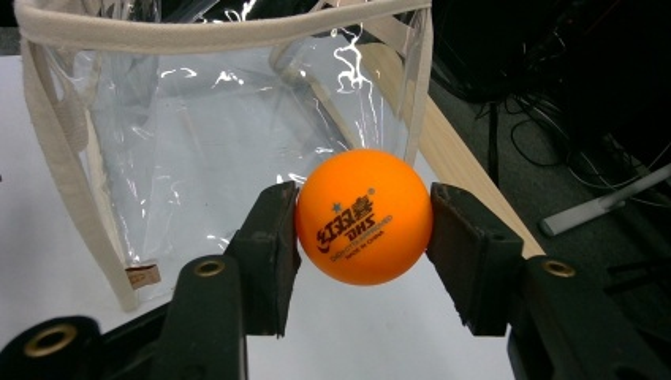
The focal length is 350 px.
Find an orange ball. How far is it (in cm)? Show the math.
Location: (364, 214)
Endpoints: (296, 216), (431, 216)
Apparent size = 431 − 296 = 135 px
True size ≈ 3.5 cm
Distance = focal length × true size / apparent size = 350 × 3.5 / 135 = 9.1 cm
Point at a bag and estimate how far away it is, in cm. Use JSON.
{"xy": [192, 113], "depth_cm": 36.1}
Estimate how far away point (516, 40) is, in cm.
136.5
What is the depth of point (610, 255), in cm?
131.7
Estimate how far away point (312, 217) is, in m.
0.088
